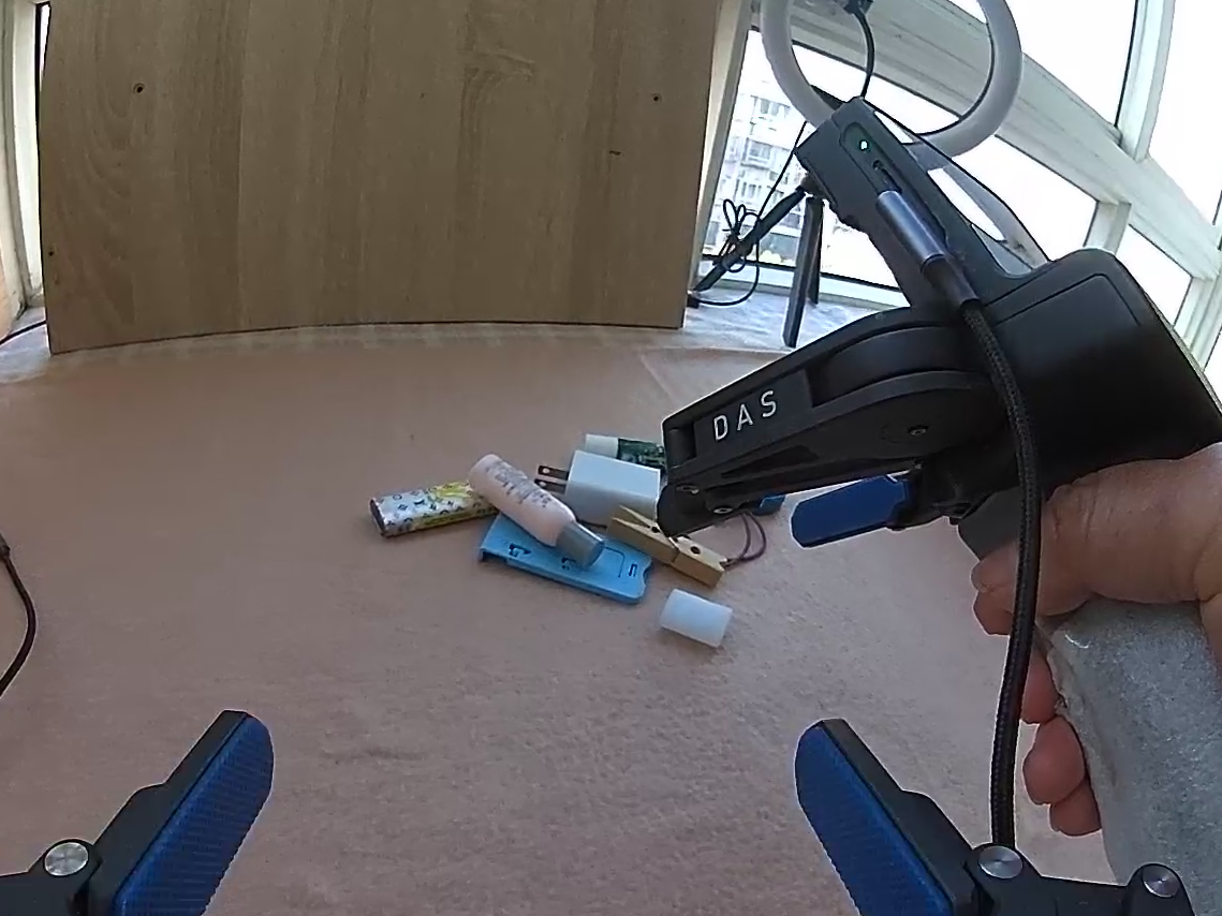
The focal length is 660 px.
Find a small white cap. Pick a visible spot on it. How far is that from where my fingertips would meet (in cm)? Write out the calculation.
Where the fingertips would meet: at (534, 697), depth ≈ 13.1 cm
Small white cap: at (689, 616), depth ≈ 28.0 cm
Forward = object depth − fingertip depth = 28.0 − 13.1 = 14.9 cm
Right of the fingertips ≈ 6.7 cm
Down from the fingertips ≈ 0.5 cm
Straight-line distance = √(forward² + right² + down²) = √(14.9² + 6.7² + 0.5²) = 16.3 cm
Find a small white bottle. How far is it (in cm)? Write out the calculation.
Location: (491, 475)
Edge pixels: (476, 464), (596, 556)
Size in the image = √((596 − 476)² + (556 − 464)²) = 151 px
Physical size ≈ 7.3 cm
Distance = focal length × physical size / size in the image = 660 × 7.3 / 151 = 31.9 cm
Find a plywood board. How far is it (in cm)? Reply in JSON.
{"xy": [330, 88], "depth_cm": 39.7}
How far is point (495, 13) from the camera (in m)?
0.397
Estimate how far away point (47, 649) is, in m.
0.223
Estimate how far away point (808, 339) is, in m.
0.620
